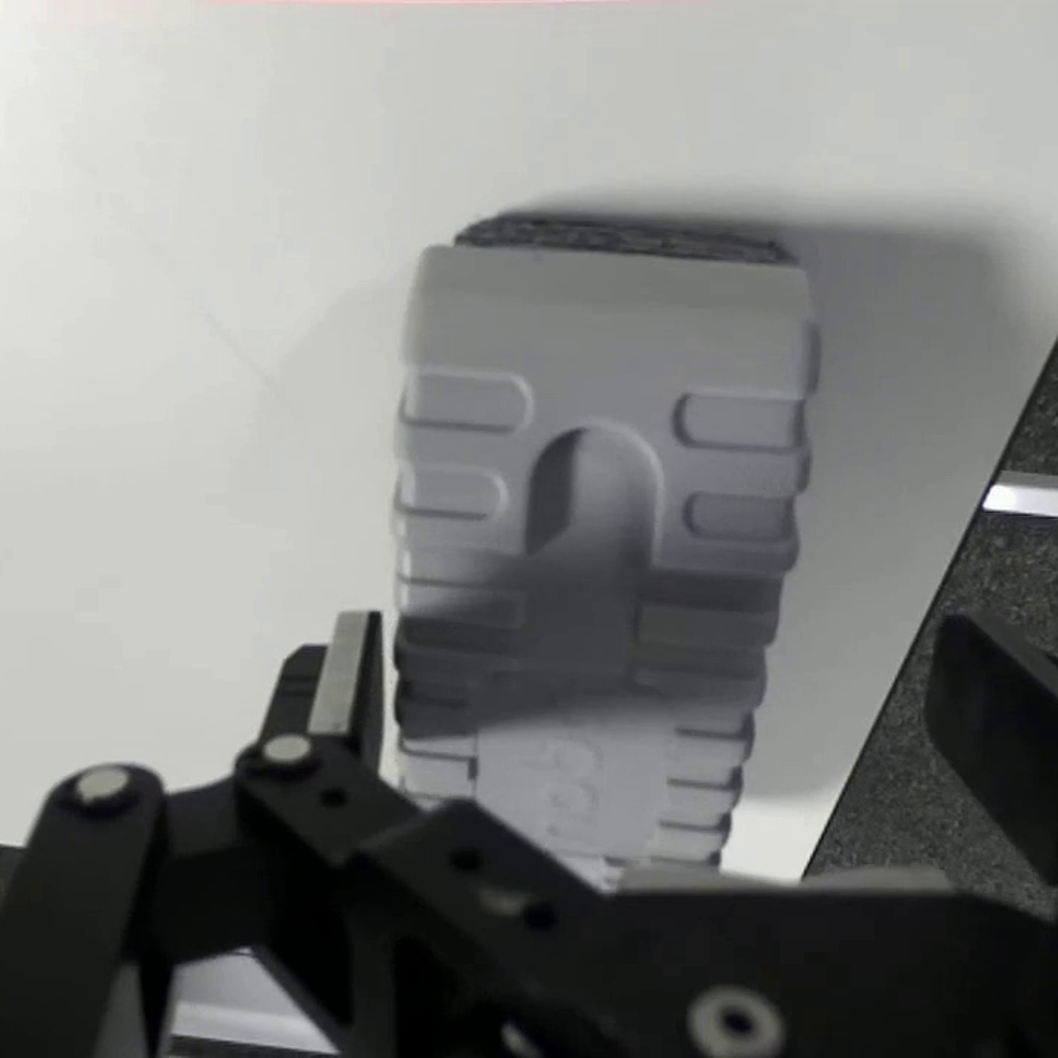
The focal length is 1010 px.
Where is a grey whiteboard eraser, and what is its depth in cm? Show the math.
Position in the image: (607, 346)
Endpoints: (393, 529), (792, 567)
Apparent size = √((792 - 393)² + (567 - 529)²) = 401 px
Actual size ≈ 5.5 cm
Depth = focal length · actual size / apparent size = 1010 · 5.5 / 401 = 13.9 cm
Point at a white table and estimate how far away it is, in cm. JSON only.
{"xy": [168, 293], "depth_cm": 17.4}
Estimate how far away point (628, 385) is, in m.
0.13
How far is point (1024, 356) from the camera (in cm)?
16.7
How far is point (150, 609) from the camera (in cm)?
21.7
